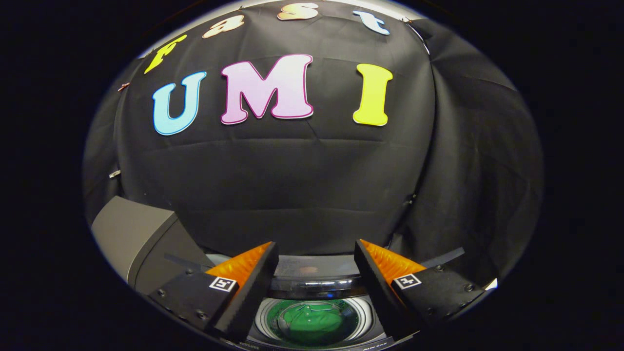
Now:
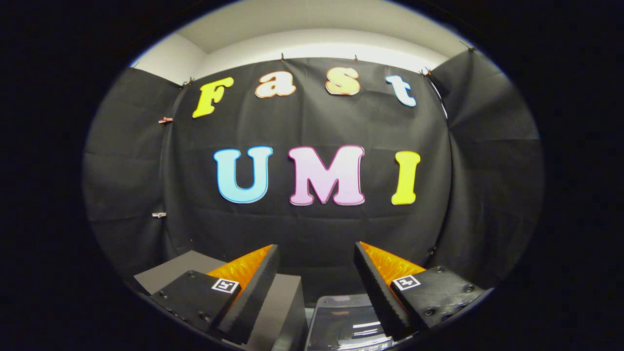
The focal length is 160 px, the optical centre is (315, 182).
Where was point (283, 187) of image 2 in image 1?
[215, 108]
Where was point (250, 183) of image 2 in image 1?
[181, 110]
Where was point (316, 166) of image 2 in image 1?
[251, 78]
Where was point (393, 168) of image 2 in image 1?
[354, 79]
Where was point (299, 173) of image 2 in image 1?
[231, 89]
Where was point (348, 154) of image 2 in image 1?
[292, 62]
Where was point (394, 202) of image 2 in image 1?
[356, 119]
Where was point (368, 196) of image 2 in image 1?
[319, 108]
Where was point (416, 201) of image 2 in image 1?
[388, 124]
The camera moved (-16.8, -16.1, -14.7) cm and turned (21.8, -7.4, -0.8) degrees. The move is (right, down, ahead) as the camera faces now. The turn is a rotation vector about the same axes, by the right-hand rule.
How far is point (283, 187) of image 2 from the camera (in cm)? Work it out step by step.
Match in image 1: (215, 108)
Lens distortion: too large to triangulate
Depth by eye ≈ 74.0 cm
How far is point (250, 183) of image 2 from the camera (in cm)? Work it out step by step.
Match in image 1: (181, 110)
Lens distortion: too large to triangulate
Depth by eye ≈ 73.2 cm
